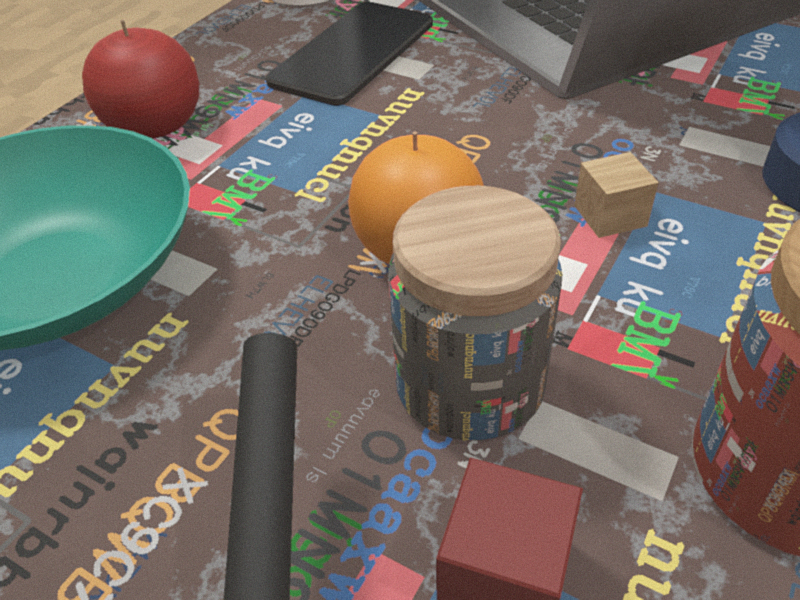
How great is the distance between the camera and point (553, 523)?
10.53 inches

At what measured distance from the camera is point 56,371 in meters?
0.384

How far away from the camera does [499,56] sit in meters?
0.594

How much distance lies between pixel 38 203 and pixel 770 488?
16.79 inches

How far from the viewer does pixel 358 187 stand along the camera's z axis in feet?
1.291

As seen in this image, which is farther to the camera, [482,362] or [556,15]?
[556,15]

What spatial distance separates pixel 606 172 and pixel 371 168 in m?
0.139

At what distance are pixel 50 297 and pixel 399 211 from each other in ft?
0.663

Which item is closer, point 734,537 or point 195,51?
point 734,537

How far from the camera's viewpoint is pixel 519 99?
1.806ft

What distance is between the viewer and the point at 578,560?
30.3cm

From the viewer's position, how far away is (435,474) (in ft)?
1.092

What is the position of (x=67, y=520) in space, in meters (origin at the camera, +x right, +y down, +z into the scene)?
(-0.144, 0.095, 0.324)

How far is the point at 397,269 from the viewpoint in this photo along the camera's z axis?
299mm

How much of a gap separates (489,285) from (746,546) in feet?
0.500

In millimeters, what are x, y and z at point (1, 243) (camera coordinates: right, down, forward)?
(-239, -34, 450)

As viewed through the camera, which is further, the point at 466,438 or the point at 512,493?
the point at 466,438
